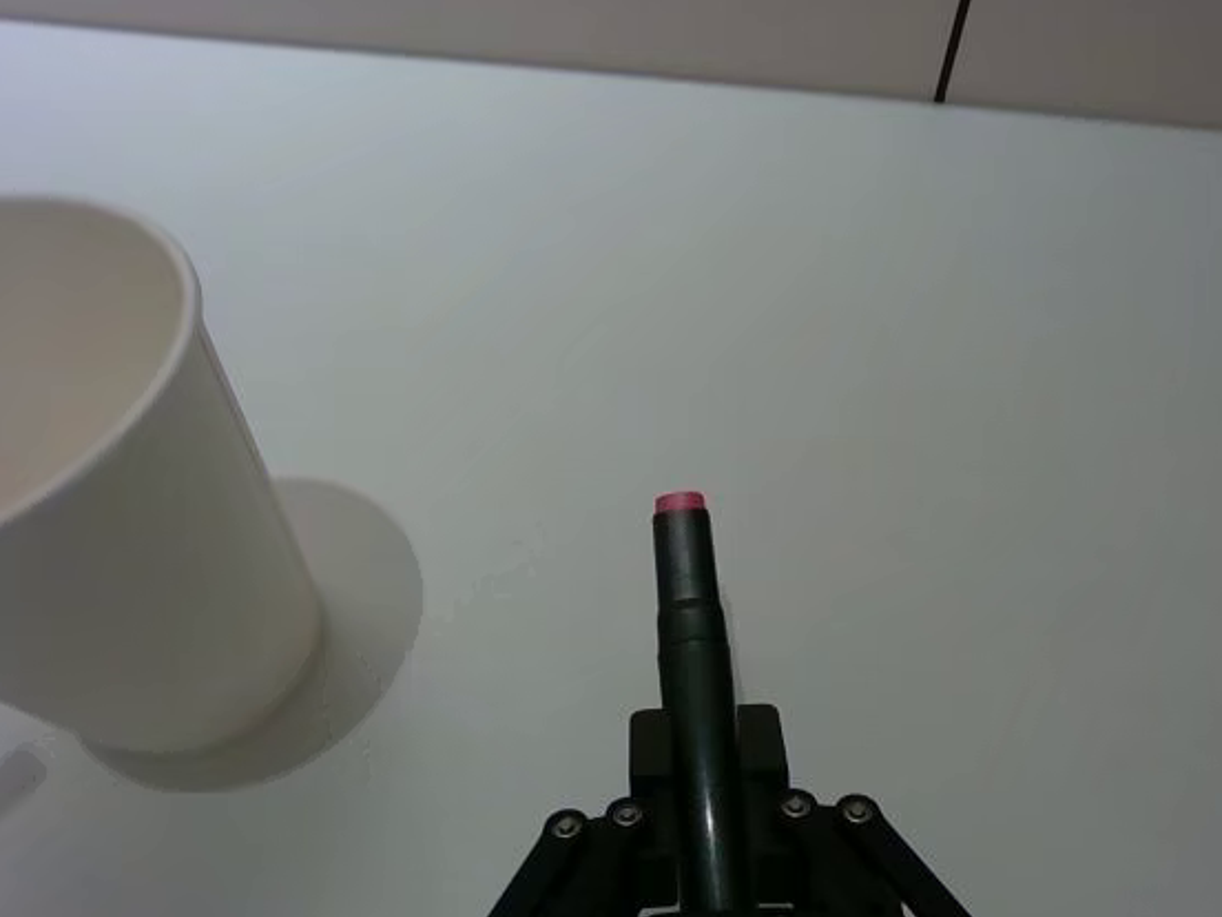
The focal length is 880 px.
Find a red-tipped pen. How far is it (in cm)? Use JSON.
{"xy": [685, 610], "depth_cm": 18.1}
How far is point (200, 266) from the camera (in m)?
0.331
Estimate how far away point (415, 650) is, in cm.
24.3
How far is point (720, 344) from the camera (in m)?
0.304
